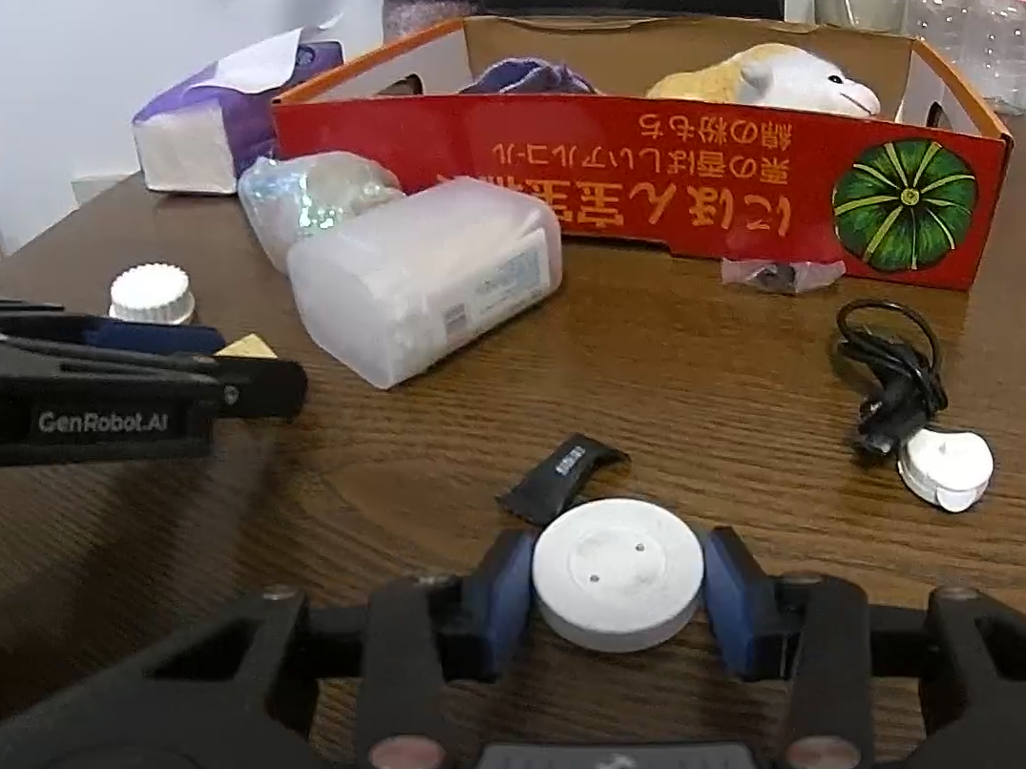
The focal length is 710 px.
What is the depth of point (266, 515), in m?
0.185
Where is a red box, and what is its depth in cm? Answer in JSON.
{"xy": [645, 170], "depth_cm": 27.2}
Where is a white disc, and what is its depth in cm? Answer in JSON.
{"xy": [618, 585], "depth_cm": 14.1}
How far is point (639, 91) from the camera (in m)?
0.469
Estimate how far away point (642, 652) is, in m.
0.143
